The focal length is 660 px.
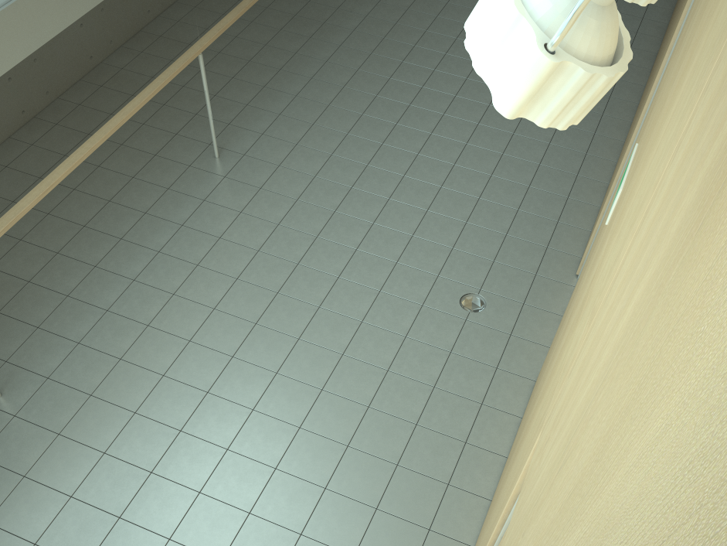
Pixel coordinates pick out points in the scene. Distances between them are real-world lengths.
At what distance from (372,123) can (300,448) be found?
3.41 m

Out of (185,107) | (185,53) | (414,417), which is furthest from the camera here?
(185,107)

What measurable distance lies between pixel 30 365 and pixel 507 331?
124 inches

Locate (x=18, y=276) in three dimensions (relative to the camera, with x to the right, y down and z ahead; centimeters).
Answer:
(-242, 3, 479)

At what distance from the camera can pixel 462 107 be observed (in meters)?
6.55

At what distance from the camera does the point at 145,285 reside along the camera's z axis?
15.7ft

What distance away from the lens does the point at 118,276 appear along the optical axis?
4.83 m

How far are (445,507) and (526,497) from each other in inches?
100

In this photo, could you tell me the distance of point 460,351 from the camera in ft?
14.5

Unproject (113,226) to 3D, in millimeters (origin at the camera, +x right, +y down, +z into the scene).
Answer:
(-1869, -328, 5221)

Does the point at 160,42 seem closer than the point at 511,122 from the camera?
No

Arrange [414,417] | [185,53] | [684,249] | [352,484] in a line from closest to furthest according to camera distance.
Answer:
[684,249] < [352,484] < [414,417] < [185,53]

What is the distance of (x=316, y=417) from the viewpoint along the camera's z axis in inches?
157

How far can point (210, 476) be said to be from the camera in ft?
12.0

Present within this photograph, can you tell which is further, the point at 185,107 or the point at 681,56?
the point at 185,107

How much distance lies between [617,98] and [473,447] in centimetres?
420

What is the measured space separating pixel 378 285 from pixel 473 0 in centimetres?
439

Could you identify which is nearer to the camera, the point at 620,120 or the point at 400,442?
the point at 400,442

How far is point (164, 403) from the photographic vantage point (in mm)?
4030

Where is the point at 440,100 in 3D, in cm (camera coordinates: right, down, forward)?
(70, -149, 663)

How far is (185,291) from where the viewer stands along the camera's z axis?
15.6ft

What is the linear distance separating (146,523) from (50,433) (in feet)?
2.94

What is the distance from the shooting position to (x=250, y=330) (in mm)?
4503
